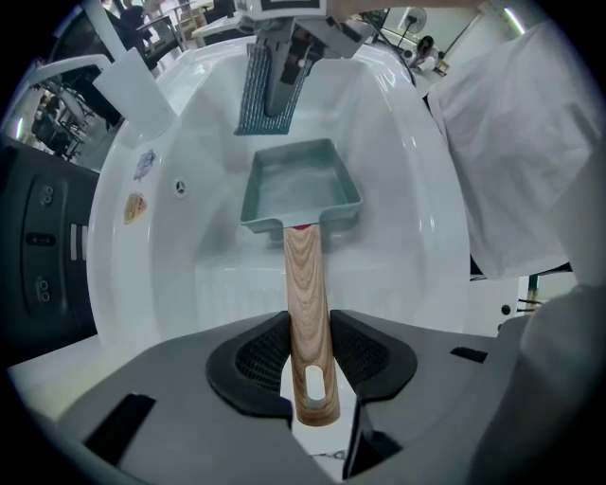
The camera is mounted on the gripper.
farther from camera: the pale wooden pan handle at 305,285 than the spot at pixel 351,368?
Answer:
Yes.
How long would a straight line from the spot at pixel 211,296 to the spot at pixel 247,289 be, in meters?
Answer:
0.052
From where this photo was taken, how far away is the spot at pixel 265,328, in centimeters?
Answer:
7.1
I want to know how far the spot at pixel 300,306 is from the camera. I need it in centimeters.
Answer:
9.9
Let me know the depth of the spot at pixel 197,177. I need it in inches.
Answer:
6.7
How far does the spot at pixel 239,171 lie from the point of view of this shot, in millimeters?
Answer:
257
